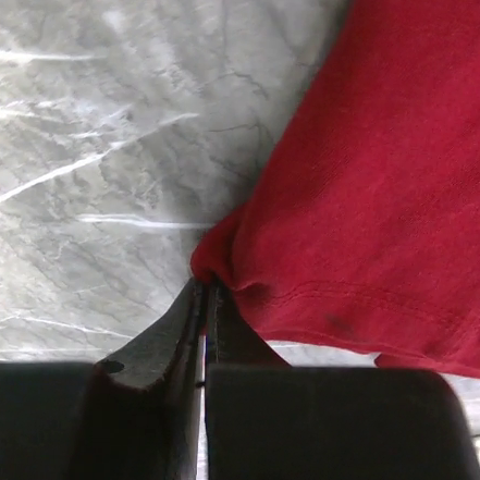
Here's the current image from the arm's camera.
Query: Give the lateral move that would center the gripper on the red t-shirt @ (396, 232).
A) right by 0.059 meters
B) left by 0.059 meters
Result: A
